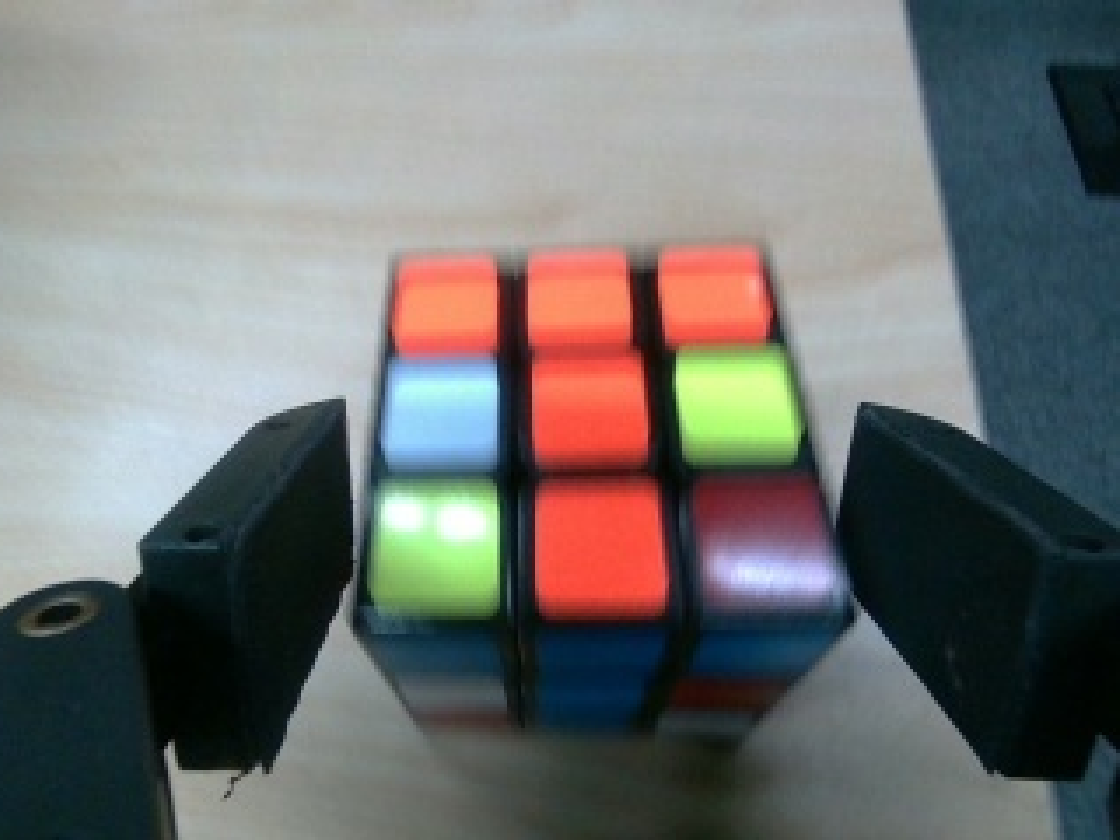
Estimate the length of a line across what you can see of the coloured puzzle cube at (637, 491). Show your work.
Actual size ≈ 5.2 cm
Edges: (372, 491), (820, 491)
Size in the image = 820 - 372 = 448 px
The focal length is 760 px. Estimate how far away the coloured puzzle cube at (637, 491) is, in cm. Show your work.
Distance = focal length · actual size / size in the image = 760 · 5.2 / 448 = 8.8 cm
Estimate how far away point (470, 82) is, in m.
0.23
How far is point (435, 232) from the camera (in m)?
0.20
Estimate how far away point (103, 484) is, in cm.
16.3
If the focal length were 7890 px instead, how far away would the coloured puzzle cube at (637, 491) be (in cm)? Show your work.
Distance = focal length · actual size / size in the image = 7890 · 5.2 / 448 = 91.6 cm
